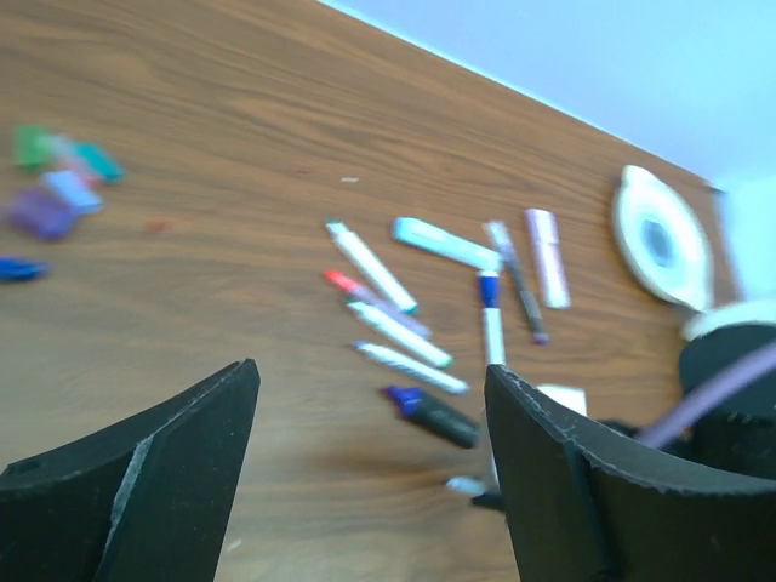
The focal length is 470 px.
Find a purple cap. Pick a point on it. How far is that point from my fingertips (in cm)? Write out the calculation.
Where the fingertips would meet: pixel (369, 373), depth ≈ 14.8 cm
Purple cap: pixel (39, 212), depth ≈ 29.6 cm
Forward = object depth - fingertip depth = 29.6 - 14.8 = 14.8 cm
Right of the fingertips ≈ -21.8 cm
Down from the fingertips ≈ -7.6 cm
Straight-line distance = sqrt(forward^2 + right^2 + down^2) = sqrt(14.8^2 + (-21.8)^2 + (-7.6)^2) = 27.4 cm
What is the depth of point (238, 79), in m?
0.414
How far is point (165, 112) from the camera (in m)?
0.372
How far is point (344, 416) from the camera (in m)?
0.371
